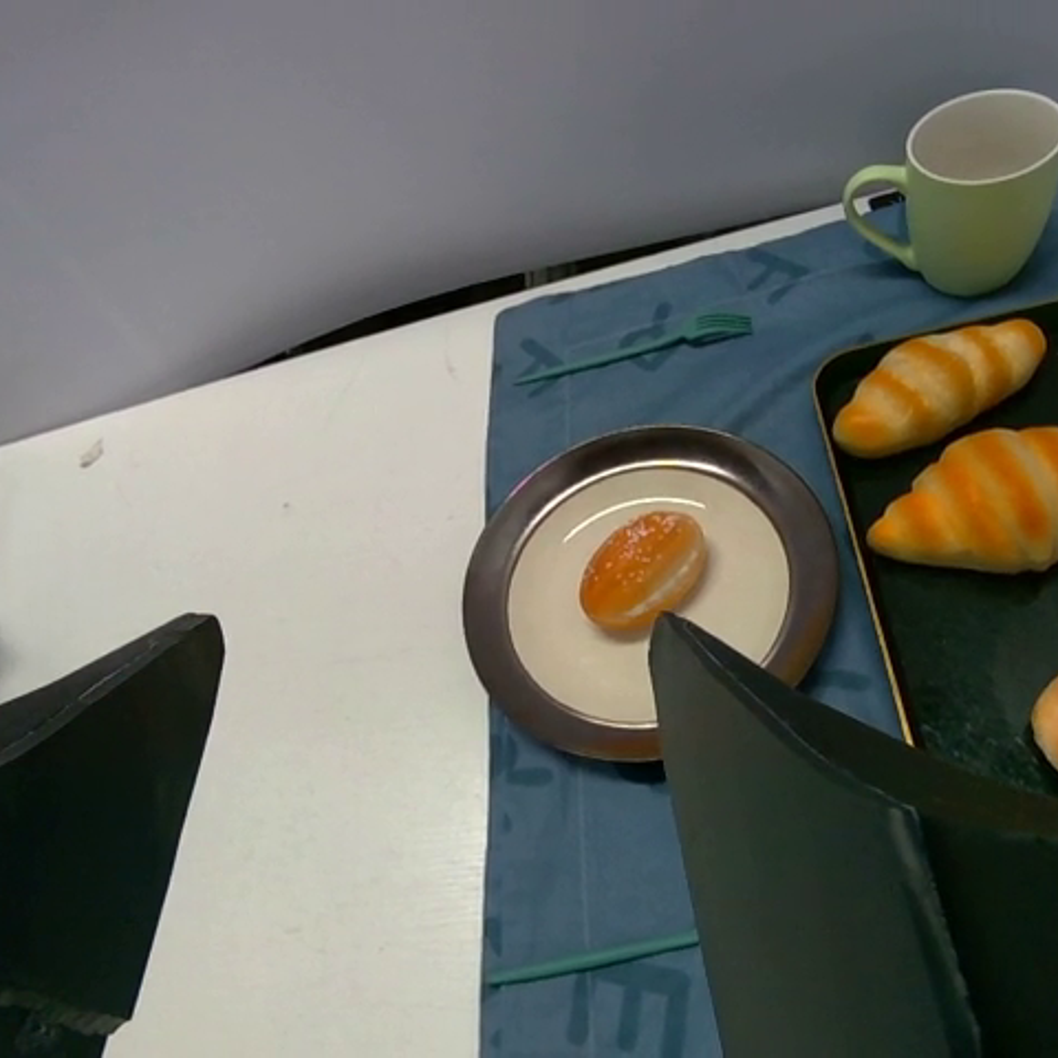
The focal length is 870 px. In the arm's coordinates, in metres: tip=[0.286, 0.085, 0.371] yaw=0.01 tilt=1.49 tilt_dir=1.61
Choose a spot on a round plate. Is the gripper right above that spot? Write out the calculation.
Round plate: at (569, 682)
Spot straight below the gripper: (736, 955)
Offset right in the picture ~ -0.071 m
Offset up in the picture ~ 0.152 m
Picture right, in the arm's axes = (cos(yaw), sin(yaw)) = (cos(0.01), sin(0.01)) = (1.000, 0.010)
Picture up, in the arm's axes = (-sin(yaw), cos(yaw)) = (-0.010, 1.000)
Move = offset right * picture right + offset up * picture up = -0.071 * (1.000, 0.010) + 0.152 * (-0.010, 1.000) = (-0.073, 0.151) m
Target = tip + move = (0.286, 0.085) + (-0.073, 0.151) = (0.213, 0.236) m
Length of the move = sqrt((-0.073)**2 + 0.151**2) = 0.168 m
Lined up (within 0.02 m)? 0.168 >= 0.02, so no
